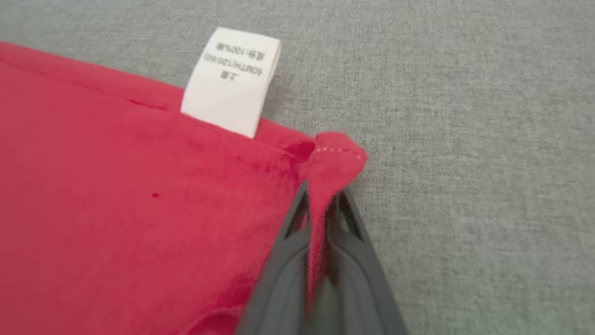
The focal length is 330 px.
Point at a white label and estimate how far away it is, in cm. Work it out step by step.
Position in the image: (231, 80)
Edges: (216, 124), (245, 31)
Size in the image = sqrt((245 - 216)^2 + (124 - 31)^2) = 97 px
Real size ≈ 3.2 cm
Distance = focal length * real size / size in the image = 330 * 3.2 / 97 = 10.9 cm
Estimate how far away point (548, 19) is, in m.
0.148
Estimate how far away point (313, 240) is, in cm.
7.3
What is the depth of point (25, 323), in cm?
7.6
